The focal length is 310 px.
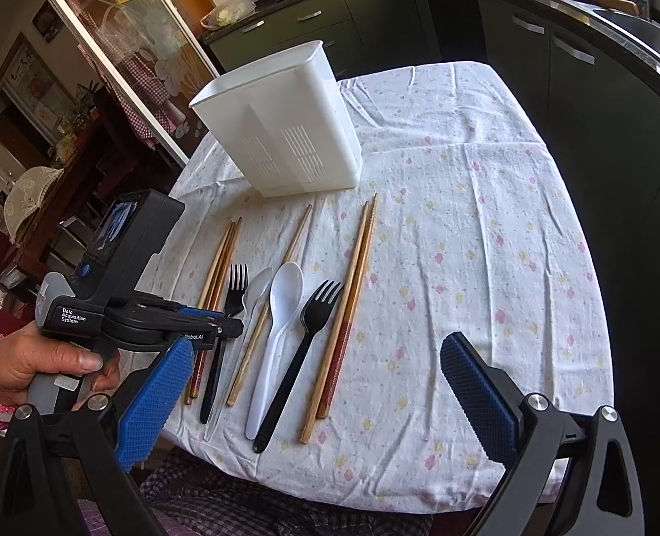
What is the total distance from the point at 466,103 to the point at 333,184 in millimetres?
232

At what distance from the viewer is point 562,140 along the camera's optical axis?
0.556m

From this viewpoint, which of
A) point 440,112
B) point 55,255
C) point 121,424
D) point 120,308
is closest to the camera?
point 121,424

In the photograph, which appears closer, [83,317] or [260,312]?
[83,317]

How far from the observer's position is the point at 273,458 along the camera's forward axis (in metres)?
0.214

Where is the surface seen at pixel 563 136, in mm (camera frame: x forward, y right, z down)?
(547, 598, -321)

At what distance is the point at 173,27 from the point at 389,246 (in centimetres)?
182.9

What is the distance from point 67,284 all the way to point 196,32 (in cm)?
200.6

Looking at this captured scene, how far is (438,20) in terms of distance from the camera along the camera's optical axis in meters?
1.052

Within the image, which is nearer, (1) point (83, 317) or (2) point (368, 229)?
(1) point (83, 317)

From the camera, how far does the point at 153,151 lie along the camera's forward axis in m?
1.562

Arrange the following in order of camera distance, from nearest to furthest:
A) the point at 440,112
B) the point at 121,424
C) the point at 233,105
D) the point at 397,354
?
the point at 121,424 → the point at 397,354 → the point at 233,105 → the point at 440,112

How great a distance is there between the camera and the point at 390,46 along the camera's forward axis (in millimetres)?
1513

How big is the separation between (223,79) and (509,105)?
0.372 meters

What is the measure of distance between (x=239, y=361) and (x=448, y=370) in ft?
0.727

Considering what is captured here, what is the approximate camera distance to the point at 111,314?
150mm

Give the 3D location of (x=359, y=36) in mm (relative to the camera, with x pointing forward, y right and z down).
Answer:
(1457, 203, -1398)

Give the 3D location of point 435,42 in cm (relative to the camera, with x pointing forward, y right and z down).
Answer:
(128.7, 61.7, -124.7)

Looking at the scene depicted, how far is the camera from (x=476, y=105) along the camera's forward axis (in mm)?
341

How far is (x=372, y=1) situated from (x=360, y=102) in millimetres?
1512

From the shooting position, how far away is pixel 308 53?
24.1 cm

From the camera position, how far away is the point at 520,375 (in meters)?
0.185

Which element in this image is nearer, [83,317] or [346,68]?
[83,317]
